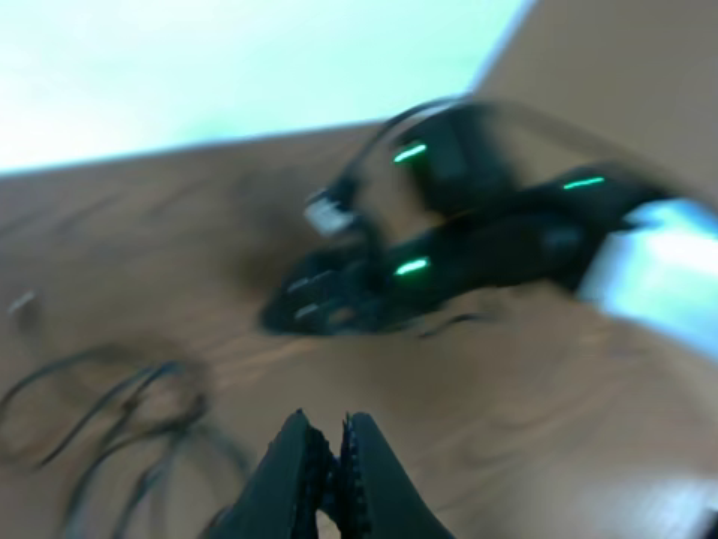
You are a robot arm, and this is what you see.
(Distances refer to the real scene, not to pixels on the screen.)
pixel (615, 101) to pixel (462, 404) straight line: 54.3 centimetres.
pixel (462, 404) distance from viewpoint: 63.8 centimetres.
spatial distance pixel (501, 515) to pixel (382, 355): 23.0 centimetres.
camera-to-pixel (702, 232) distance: 24.8 centimetres.
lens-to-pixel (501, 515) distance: 57.2 centimetres.
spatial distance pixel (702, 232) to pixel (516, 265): 8.9 centimetres.
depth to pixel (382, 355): 63.0 centimetres.
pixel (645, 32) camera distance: 72.6 centimetres.
